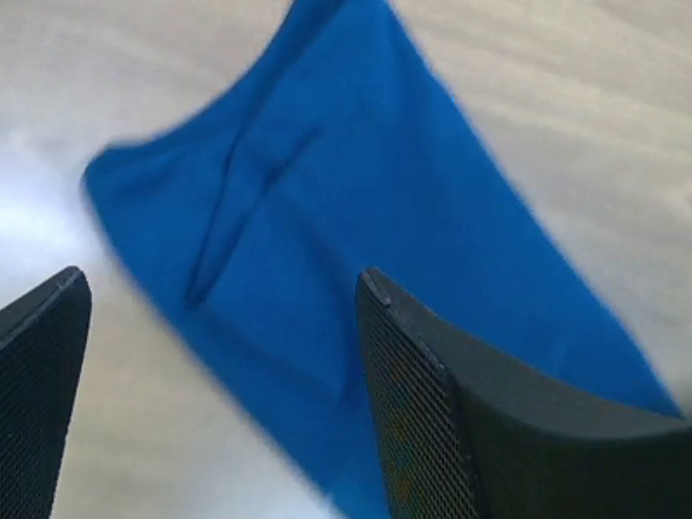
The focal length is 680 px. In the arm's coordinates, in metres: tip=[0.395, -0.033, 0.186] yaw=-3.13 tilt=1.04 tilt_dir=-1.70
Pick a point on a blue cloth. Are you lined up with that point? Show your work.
Blue cloth: pixel (337, 164)
Where the gripper would land if it went straight down: (147, 293)
Gap right in the picture ≈ 0.091 m
Gap up in the picture ≈ 0.063 m
Picture right, in the arm's axes = (cos(yaw), sin(yaw)) = (cos(-3.13), sin(-3.13)) = (-1.000, -0.012)
Picture up, in the arm's axes = (-sin(yaw), cos(yaw)) = (0.012, -1.000)
Move = gap right × picture right + gap up × picture up = 0.091 × (-1.000, -0.012) + 0.063 × (0.012, -1.000) = (-0.090, -0.064) m
Goal = tip + move = (0.395, -0.033) + (-0.090, -0.064) = (0.305, -0.097) m
Length of the move = √((-0.090)² + (-0.064)²) = 0.110 m
Lined up (within 0.02 m)? 0.110 ≥ 0.02, so no
